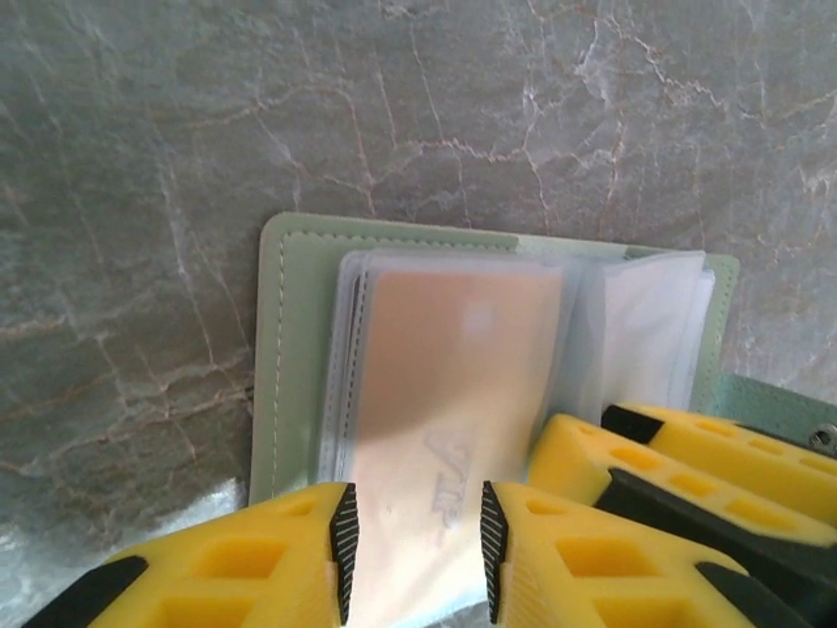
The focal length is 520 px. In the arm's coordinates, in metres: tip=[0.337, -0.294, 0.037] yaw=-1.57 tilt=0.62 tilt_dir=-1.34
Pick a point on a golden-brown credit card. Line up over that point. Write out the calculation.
Golden-brown credit card: at (458, 355)
Spot straight below the gripper: (374, 464)
Gap right in the picture: about 0.022 m
Gap up in the picture: about 0.019 m
Picture right, in the arm's axes = (cos(yaw), sin(yaw)) = (cos(-1.57), sin(-1.57)) = (0.001, -1.000)
Picture up, in the arm's axes = (-sin(yaw), cos(yaw)) = (1.000, 0.001)
Move = gap right * picture right + gap up * picture up = 0.022 * (0.001, -1.000) + 0.019 * (1.000, 0.001) = (0.019, -0.022) m
Goal = tip + move = (0.337, -0.294) + (0.019, -0.022) = (0.356, -0.316) m
Distance to move = sqrt(0.019^2 + (-0.022)^2) = 0.029 m
Lined up before the move (within 0.02 m)? 0.029 >= 0.02, so no
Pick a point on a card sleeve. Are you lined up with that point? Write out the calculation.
Card sleeve: at (343, 394)
Spot straight below the gripper: (374, 464)
Gap right in the picture: about -0.005 m
Gap up in the picture: about 0.017 m
Picture right, in the arm's axes = (cos(yaw), sin(yaw)) = (cos(-1.57), sin(-1.57)) = (0.001, -1.000)
Picture up, in the arm's axes = (-sin(yaw), cos(yaw)) = (1.000, 0.001)
Move = gap right * picture right + gap up * picture up = -0.005 * (0.001, -1.000) + 0.017 * (1.000, 0.001) = (0.017, 0.005) m
Goal = tip + move = (0.337, -0.294) + (0.017, 0.005) = (0.354, -0.289) m
Distance to move = sqrt(0.017^2 + 0.005^2) = 0.018 m
Lined up (within 0.02 m)? 0.018 < 0.02, so yes
